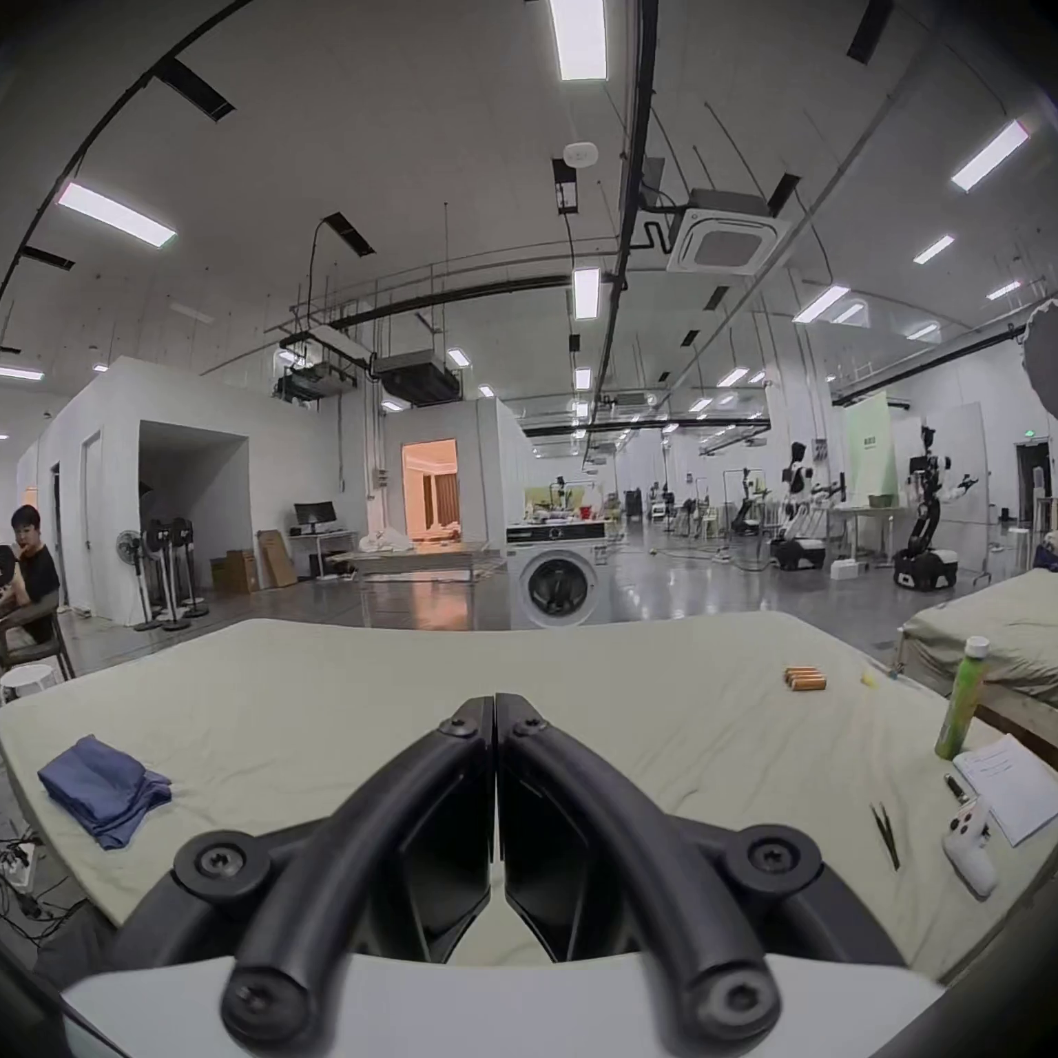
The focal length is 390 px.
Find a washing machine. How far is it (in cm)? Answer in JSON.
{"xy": [557, 560], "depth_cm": 231.3}
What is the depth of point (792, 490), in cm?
401.7
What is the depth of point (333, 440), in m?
7.063
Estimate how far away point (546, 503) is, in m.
8.164
